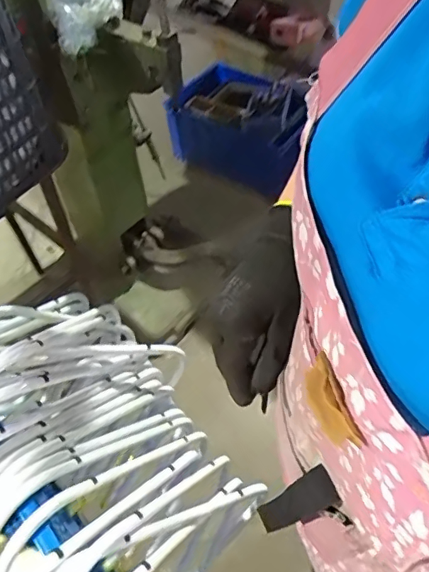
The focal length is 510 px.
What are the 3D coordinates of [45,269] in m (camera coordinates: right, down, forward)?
(-0.639, -0.062, 1.929)

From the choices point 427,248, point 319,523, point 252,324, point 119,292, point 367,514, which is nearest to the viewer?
point 427,248

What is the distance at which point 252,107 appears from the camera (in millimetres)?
1913

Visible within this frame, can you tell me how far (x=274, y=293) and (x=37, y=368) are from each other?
58.3cm

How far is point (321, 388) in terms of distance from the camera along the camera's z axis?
26.3cm

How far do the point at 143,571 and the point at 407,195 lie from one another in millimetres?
595

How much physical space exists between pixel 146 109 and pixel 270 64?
33.39 inches

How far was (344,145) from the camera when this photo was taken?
0.239 meters

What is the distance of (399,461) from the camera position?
220 millimetres

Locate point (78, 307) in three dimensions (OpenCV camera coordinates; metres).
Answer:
(-0.290, 0.046, 1.091)

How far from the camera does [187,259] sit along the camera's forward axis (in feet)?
5.662

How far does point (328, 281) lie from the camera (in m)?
0.242

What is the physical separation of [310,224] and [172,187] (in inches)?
79.20

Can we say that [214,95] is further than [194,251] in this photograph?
Yes

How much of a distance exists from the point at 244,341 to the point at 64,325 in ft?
1.780

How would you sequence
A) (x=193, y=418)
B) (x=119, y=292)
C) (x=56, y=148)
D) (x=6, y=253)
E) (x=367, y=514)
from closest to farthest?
(x=367, y=514)
(x=193, y=418)
(x=56, y=148)
(x=119, y=292)
(x=6, y=253)

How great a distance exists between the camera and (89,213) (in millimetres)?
1472

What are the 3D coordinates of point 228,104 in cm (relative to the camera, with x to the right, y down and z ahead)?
(6.0, -81.0, 223.3)

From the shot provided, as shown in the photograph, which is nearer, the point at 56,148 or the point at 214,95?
the point at 56,148

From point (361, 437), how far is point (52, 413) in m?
0.642

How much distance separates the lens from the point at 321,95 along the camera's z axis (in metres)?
0.273

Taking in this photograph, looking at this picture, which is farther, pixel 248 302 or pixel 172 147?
pixel 172 147

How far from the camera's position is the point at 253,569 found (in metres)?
1.176
